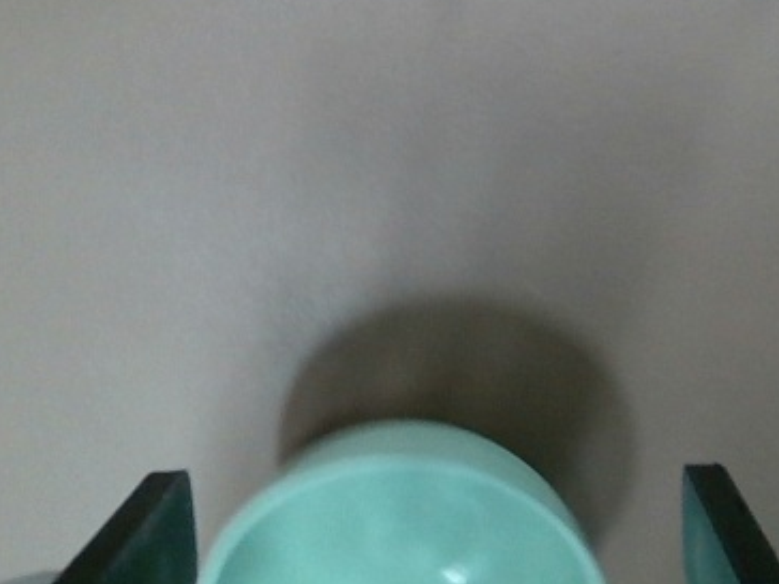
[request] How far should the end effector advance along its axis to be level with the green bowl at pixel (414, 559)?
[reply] Around 0.124m to go.
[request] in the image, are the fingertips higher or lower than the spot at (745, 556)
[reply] In the image, the fingertips appear higher than the spot at (745, 556).
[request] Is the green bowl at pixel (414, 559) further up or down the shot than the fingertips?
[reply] The green bowl at pixel (414, 559) is further down in the shot.
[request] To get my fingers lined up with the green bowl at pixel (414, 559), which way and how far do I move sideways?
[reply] 0.018m to the left, roughly.
